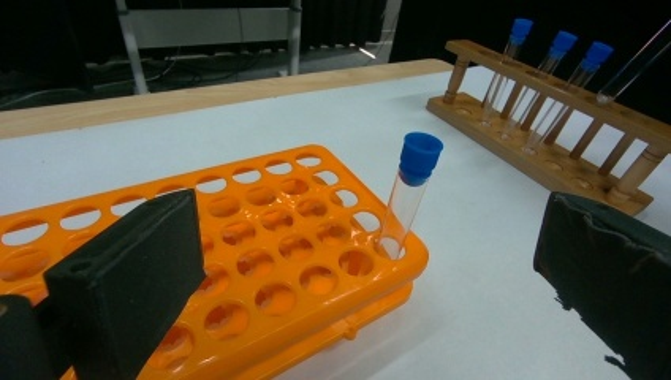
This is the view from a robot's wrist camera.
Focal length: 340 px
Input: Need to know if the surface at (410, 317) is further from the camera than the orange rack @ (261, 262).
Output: Yes.
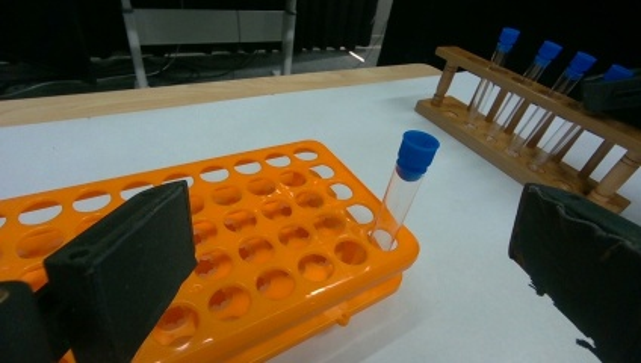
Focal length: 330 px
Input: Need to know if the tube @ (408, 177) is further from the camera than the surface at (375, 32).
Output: No.
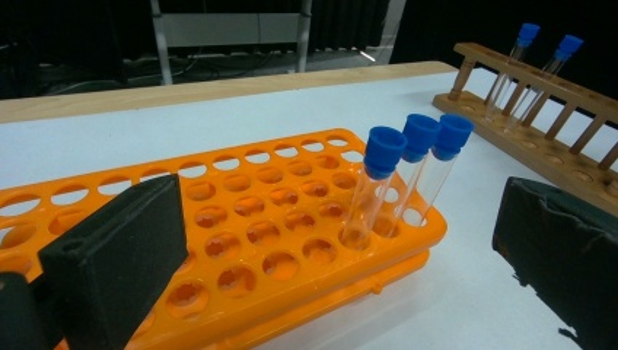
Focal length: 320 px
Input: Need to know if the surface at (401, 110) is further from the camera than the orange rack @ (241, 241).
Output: Yes.
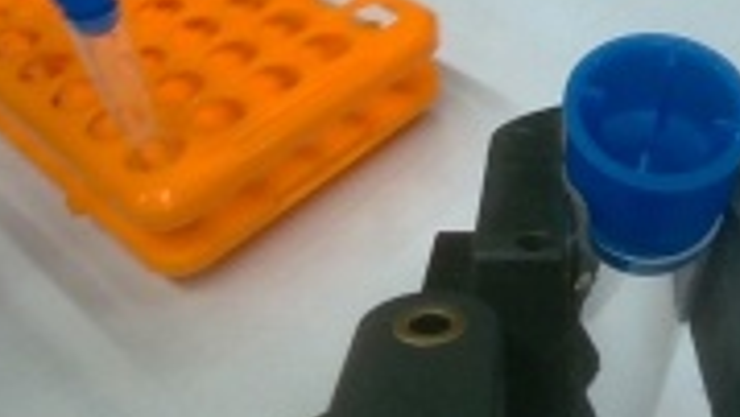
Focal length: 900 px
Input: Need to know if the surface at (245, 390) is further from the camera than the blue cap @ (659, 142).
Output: Yes.
